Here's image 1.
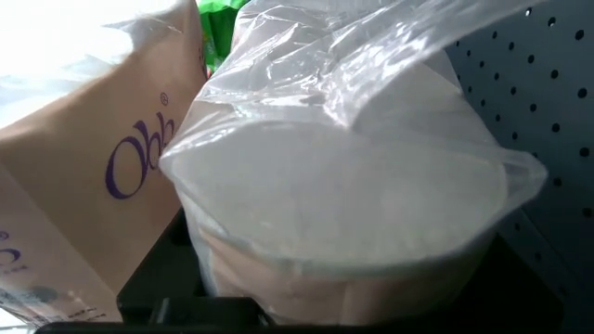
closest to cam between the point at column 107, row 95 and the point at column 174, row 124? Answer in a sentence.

In the depth comparison of the point at column 107, row 95 and the point at column 174, row 124, the closer one is the point at column 107, row 95.

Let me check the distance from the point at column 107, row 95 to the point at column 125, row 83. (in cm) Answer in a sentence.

In the real scene, the point at column 107, row 95 and the point at column 125, row 83 are separated by 1 cm, point to point.

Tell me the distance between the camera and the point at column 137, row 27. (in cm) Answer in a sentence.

The range from the camera to the point at column 137, row 27 is 11 cm.

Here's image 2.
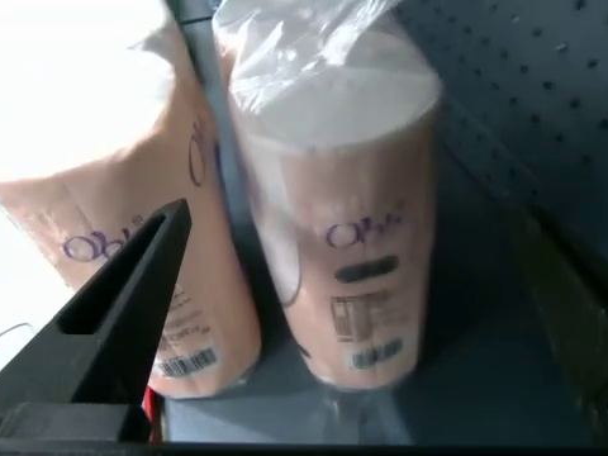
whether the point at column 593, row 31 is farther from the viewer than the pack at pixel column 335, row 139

Yes

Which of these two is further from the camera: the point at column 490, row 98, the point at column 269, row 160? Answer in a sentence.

Comparing the point at column 490, row 98 with the point at column 269, row 160, the object at greater depth is the point at column 490, row 98.

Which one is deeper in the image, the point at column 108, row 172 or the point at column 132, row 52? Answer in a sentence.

Between the point at column 108, row 172 and the point at column 132, row 52, the one that lies farther from the camera is the point at column 132, row 52.

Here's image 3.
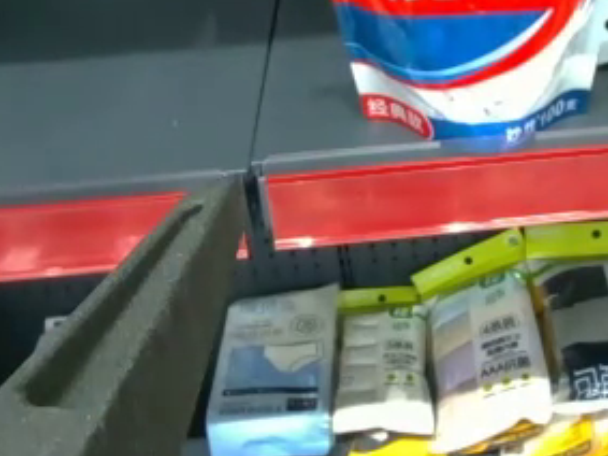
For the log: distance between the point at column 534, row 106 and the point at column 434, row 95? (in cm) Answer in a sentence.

Measured point to point, the point at column 534, row 106 and the point at column 434, row 95 are 5 cm apart.

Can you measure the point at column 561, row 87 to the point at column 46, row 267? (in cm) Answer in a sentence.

The distance from the point at column 561, row 87 to the point at column 46, row 267 is 31 cm.

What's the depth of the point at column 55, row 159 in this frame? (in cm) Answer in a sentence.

The range from the camera to the point at column 55, row 159 is 43 cm.

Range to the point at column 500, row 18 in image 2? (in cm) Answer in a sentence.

Along the camera's viewing axis, the point at column 500, row 18 in image 2 is 31 cm out.

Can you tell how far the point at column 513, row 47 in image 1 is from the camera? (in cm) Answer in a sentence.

The distance from the camera to the point at column 513, row 47 in image 1 is 24 cm.

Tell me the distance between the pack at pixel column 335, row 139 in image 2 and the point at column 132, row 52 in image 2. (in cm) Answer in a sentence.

distance from the pack at pixel column 335, row 139 in image 2 to the point at column 132, row 52 in image 2 is roughly 10 cm

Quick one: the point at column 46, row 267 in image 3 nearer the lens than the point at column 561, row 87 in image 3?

No

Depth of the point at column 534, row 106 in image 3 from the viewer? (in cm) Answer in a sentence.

The point at column 534, row 106 in image 3 lies at roughly 36 cm from the camera.

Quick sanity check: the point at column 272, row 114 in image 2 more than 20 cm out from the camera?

No

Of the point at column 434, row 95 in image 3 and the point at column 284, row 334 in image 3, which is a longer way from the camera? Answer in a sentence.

As for the point at column 434, row 95 in image 3 and the point at column 284, row 334 in image 3, the farther away is the point at column 284, row 334 in image 3.

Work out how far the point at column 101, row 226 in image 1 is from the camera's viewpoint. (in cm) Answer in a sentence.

The range from the camera to the point at column 101, row 226 in image 1 is 10 cm.

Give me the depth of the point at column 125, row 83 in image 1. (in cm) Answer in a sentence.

The z-distance from the camera to the point at column 125, row 83 in image 1 is 10 cm.

